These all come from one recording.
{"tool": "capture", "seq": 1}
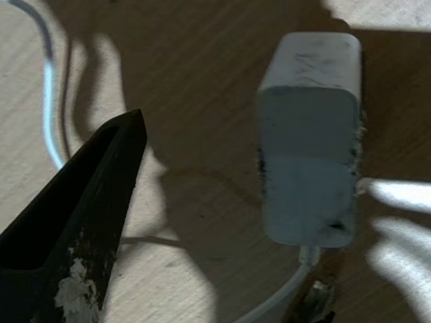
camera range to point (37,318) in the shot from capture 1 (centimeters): 7.2
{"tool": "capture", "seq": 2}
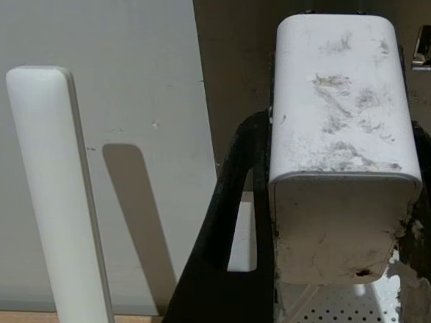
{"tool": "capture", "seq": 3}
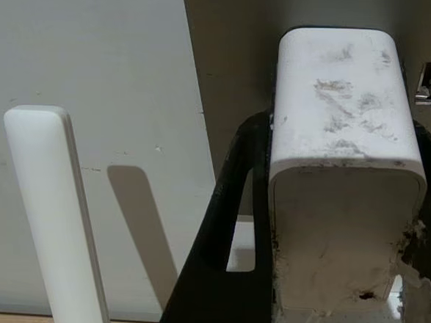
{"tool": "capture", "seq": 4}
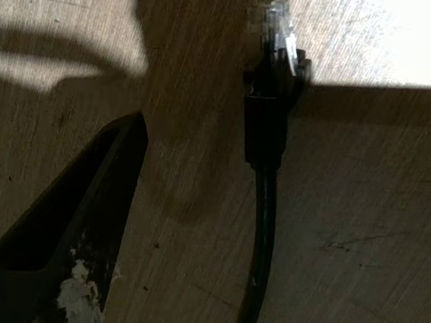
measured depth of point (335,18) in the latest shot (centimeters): 10.9
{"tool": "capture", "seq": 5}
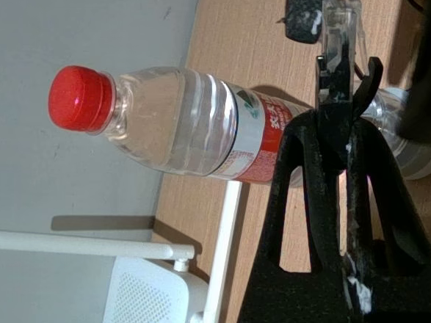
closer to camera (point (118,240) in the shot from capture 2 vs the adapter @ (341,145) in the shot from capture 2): adapter @ (341,145) in the shot from capture 2
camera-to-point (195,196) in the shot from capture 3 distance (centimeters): 17.8
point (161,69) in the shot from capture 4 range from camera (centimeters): 12.4
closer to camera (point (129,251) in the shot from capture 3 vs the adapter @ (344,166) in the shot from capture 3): adapter @ (344,166) in the shot from capture 3
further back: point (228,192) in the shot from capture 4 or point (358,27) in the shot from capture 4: point (228,192) in the shot from capture 4
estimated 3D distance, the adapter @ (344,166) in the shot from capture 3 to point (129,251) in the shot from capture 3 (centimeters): 14.2
